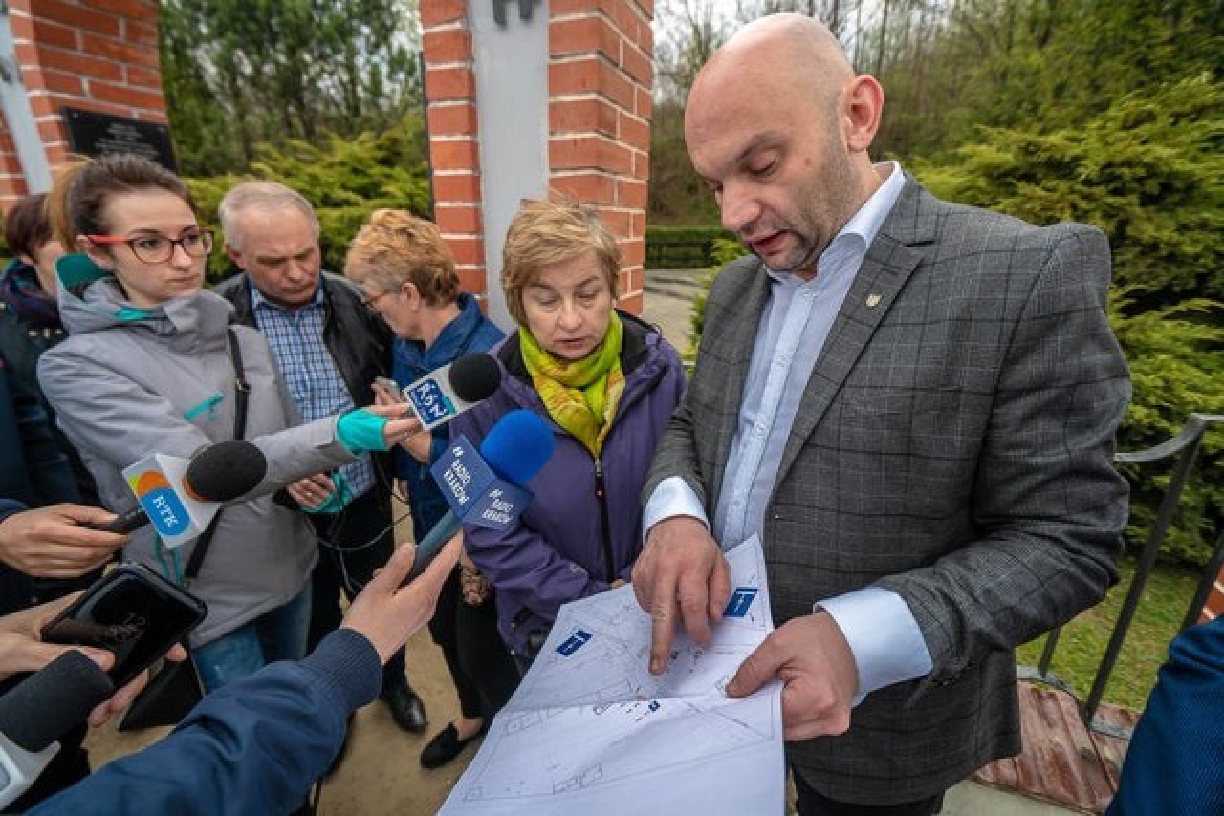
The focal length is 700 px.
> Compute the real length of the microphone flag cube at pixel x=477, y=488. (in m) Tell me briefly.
About 0.089 meters, I think.
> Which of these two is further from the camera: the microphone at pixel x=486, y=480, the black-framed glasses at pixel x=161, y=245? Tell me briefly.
The black-framed glasses, it's more distant.
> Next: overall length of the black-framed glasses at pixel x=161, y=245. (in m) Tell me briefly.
About 0.157 meters.
